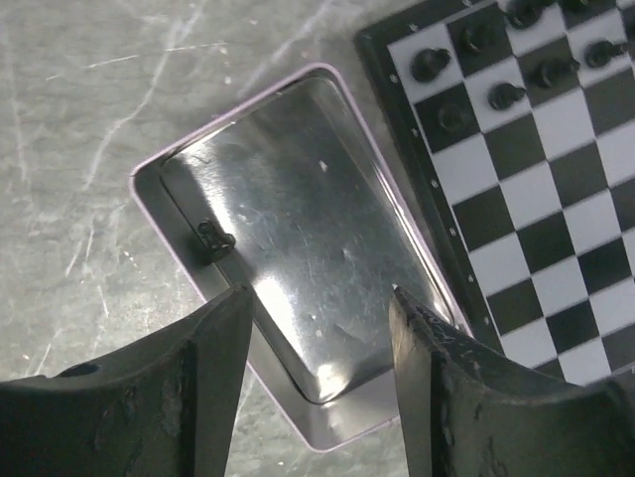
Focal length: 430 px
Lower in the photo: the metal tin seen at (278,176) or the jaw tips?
the jaw tips

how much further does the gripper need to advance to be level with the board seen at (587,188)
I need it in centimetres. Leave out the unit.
11.0

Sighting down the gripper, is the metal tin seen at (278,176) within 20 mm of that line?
nope

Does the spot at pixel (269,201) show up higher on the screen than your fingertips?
yep

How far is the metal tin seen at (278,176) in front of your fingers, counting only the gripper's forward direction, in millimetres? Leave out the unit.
110

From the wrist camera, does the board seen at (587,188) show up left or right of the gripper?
right

